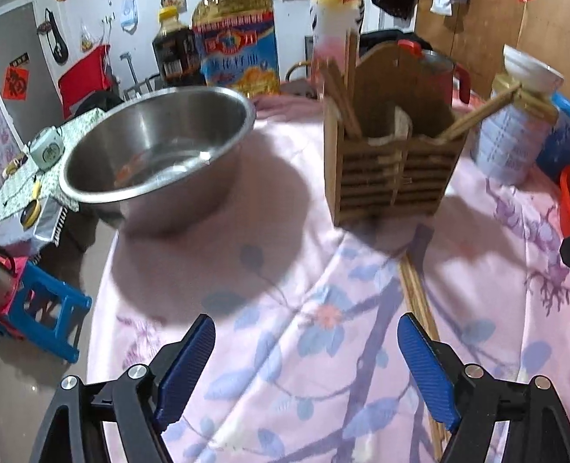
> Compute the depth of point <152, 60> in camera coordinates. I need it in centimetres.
Roughly 194 centimetres from the viewpoint.
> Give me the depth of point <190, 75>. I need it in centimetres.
It's roughly 38 centimetres from the lens.
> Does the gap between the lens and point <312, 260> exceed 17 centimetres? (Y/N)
Y
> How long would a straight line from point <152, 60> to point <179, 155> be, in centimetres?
Looks like 241 centimetres.
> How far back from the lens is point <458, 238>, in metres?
Point <458, 238> sits about 0.29 metres away.
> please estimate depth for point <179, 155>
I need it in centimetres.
Depth: 42 centimetres.
